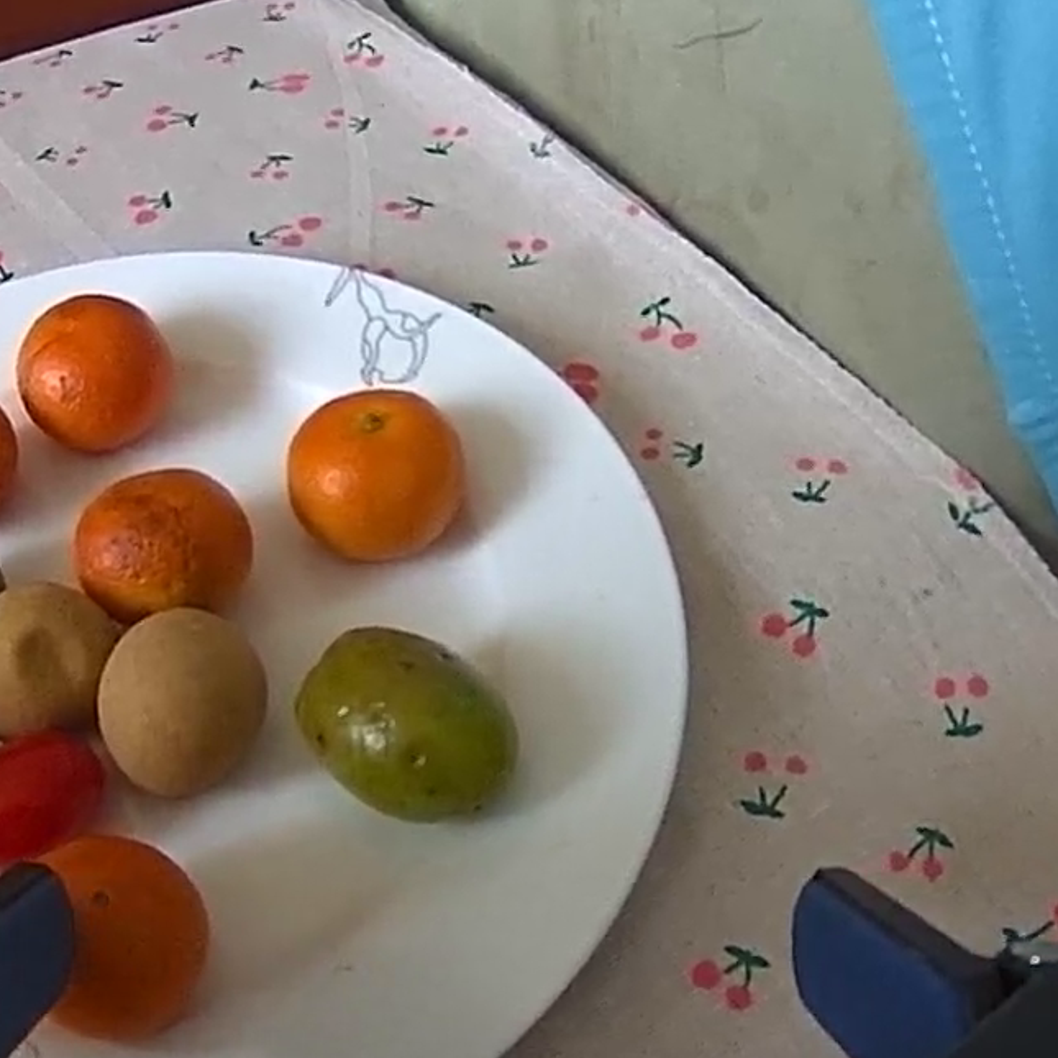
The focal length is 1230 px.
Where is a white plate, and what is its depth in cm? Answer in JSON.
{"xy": [379, 962], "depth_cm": 17.4}
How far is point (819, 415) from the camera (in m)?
0.238
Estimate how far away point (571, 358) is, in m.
0.263
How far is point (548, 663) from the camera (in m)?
0.204
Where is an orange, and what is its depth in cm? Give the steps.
Position in the image: (369, 465)
Opposite edges: (287, 475), (463, 475)
Apparent size = 463 − 287 = 176 px
True size ≈ 3.1 cm
Distance = focal length × true size / apparent size = 1230 × 3.1 / 176 = 21.7 cm
